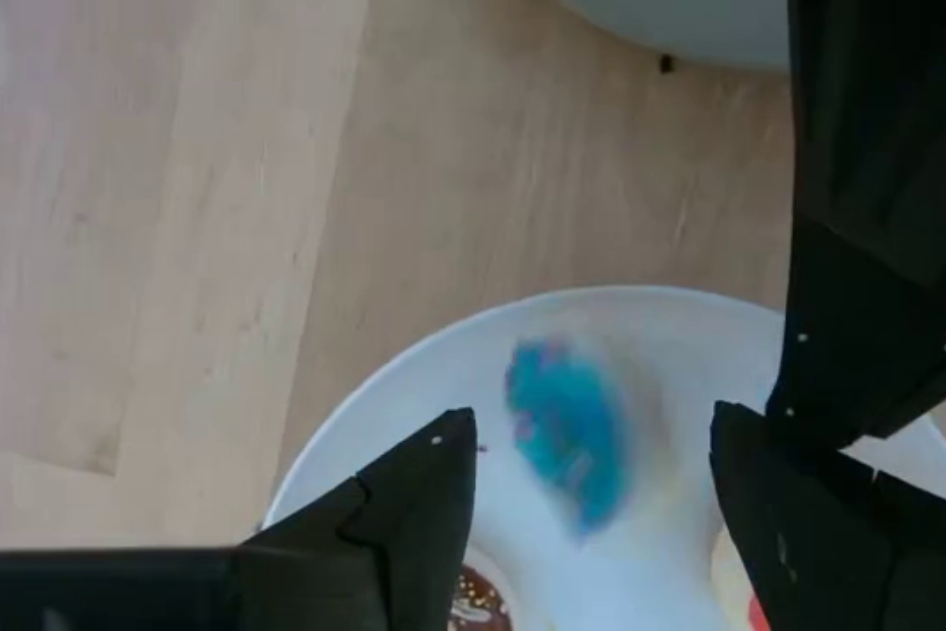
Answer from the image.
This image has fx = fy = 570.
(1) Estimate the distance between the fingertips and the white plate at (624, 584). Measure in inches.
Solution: Distance is 3.1 in.
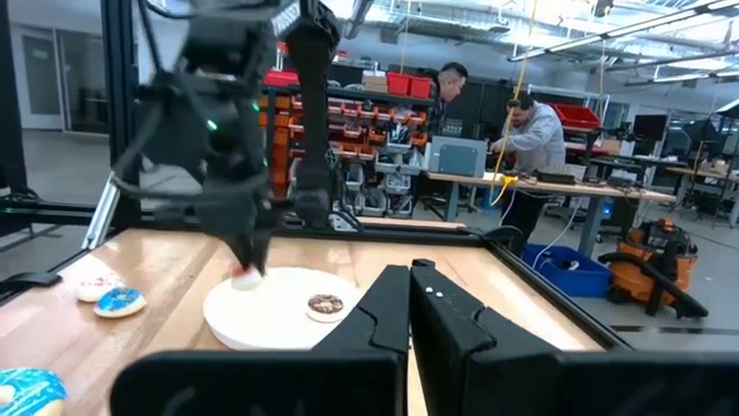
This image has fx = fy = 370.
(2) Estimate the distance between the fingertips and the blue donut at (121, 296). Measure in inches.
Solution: Distance is 17.6 in.
